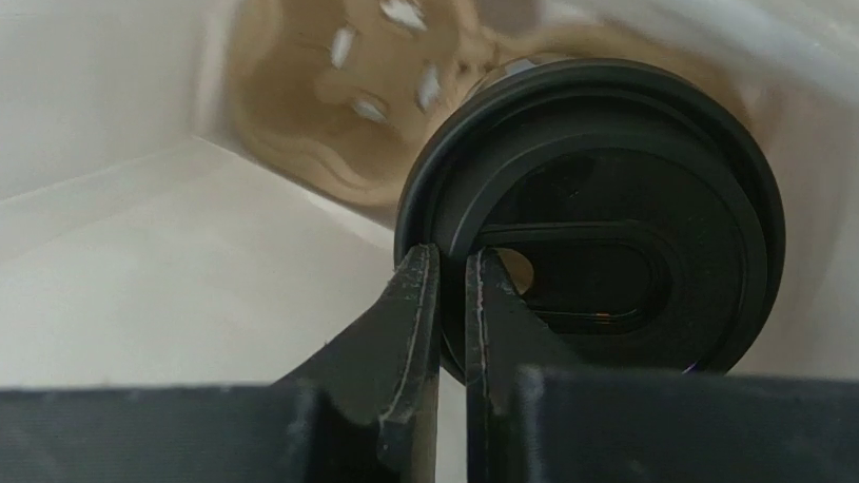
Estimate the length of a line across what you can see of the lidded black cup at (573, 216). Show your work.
Actual size ~ 8.4 cm
Edge pixels: (397, 219), (782, 213)
Apparent size = sqrt((782 - 397)**2 + (219 - 213)**2) = 385 px
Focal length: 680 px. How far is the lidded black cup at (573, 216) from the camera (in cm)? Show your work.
Depth = focal length * actual size / apparent size = 680 * 8.4 / 385 = 14.8 cm
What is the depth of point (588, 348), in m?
0.15
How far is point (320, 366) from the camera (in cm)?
8.3
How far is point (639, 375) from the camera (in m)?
0.04
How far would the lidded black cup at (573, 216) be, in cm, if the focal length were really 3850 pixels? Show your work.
Depth = focal length * actual size / apparent size = 3850 * 8.4 / 385 = 84.0 cm
